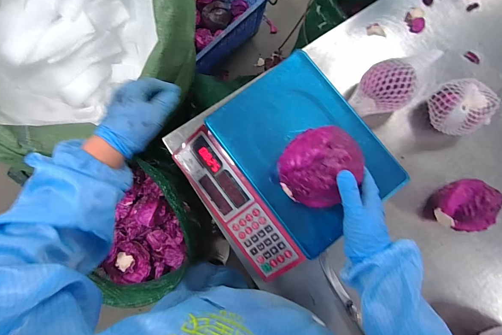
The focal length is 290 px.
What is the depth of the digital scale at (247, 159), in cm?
53.9
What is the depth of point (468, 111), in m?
0.506
